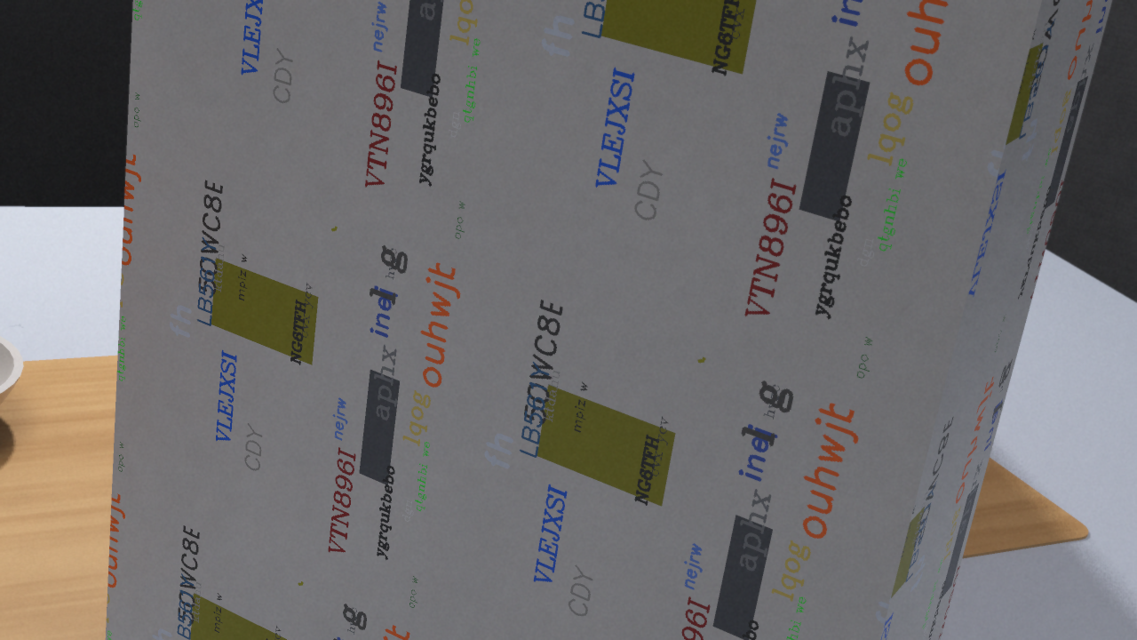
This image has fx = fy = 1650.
What's the distance to the spot at pixel (825, 612) from the camera position?
=> Roughly 30.4cm.
Distance to the spot at pixel (419, 634) exceeds distance to the spot at pixel (826, 455) by how much?
=> Roughly 6.2cm.
How far from the camera would you say the spot at pixel (759, 552) is?
=> Roughly 30.7cm.
Is the spot at pixel (934, 40) or the spot at pixel (1100, 367) the nearer one?
=> The spot at pixel (934, 40).
Guess how far the spot at pixel (595, 599) is from the lens.
=> Roughly 33.0cm.
From the spot at pixel (934, 40), how far is the spot at pixel (1100, 367)?
=> Roughly 54.5cm.
